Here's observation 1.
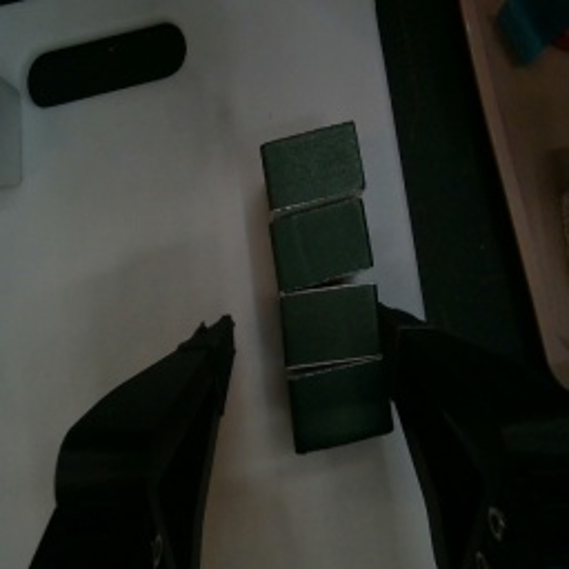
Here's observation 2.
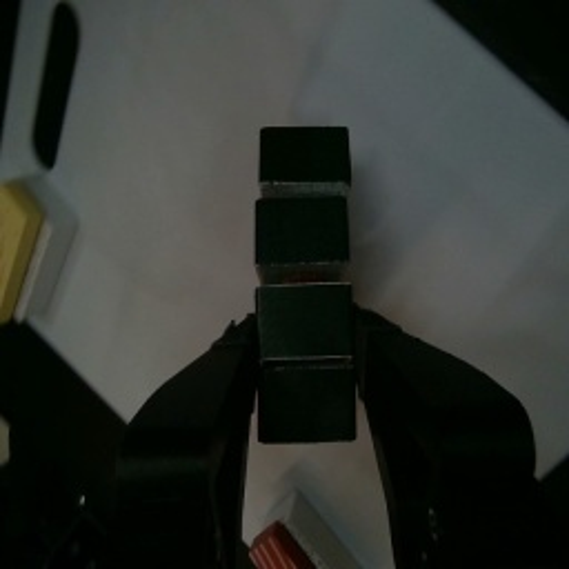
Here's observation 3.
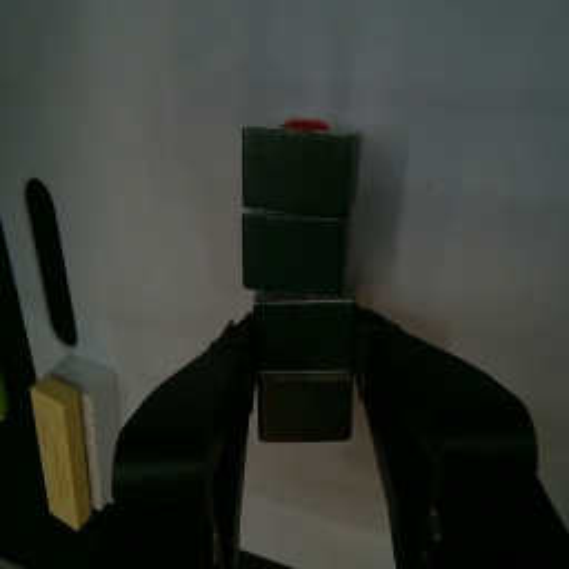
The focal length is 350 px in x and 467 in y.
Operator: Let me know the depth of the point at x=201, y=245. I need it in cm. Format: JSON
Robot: {"answer_cm": 17.9}
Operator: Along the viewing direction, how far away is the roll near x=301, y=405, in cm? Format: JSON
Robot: {"answer_cm": 12.8}
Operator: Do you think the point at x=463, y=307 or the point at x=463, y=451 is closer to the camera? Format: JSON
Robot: {"answer": "point at x=463, y=451"}
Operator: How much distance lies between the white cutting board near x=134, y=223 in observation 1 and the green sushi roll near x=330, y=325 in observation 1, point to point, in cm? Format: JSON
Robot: {"answer_cm": 10.3}
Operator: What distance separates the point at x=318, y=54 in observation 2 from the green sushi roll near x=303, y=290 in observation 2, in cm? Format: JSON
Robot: {"answer_cm": 9.4}
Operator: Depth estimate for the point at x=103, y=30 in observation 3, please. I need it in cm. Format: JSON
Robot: {"answer_cm": 16.5}
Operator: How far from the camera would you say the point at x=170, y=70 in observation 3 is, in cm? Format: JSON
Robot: {"answer_cm": 16.0}
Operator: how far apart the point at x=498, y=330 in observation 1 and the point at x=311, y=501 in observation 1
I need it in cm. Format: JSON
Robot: {"answer_cm": 10.7}
